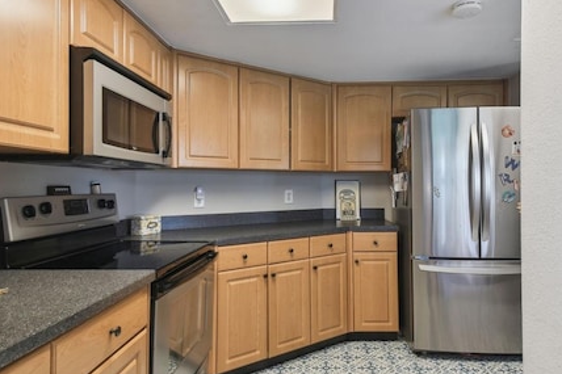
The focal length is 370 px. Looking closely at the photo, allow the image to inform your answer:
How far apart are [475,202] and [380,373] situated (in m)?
1.21

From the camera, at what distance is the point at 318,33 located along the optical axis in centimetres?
199

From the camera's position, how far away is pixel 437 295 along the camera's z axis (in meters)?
2.33

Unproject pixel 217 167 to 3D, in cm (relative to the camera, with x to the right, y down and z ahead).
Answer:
(-40, -13, 244)

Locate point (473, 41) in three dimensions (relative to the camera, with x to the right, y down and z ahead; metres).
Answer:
(1.13, -0.85, 2.04)

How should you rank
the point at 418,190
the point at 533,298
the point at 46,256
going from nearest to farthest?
the point at 533,298 → the point at 46,256 → the point at 418,190

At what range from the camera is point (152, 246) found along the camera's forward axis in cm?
194

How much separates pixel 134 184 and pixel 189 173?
1.28 ft

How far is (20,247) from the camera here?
1500mm

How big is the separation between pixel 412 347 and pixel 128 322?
191 cm

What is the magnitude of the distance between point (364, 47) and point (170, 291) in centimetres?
172

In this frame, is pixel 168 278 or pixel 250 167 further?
pixel 250 167

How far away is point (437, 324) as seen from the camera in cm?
233

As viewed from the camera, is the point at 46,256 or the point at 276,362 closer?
the point at 46,256

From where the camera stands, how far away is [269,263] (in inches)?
91.1

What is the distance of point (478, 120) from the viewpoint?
223 cm

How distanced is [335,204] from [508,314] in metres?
1.53

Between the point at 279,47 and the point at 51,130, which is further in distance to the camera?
the point at 279,47

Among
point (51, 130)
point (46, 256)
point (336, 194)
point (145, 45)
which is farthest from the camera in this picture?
point (336, 194)

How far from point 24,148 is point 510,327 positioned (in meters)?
2.72

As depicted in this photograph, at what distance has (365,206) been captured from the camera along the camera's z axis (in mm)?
3207

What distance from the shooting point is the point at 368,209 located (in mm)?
3201

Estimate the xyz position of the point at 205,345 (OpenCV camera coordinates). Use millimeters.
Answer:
(-380, 820, 1937)
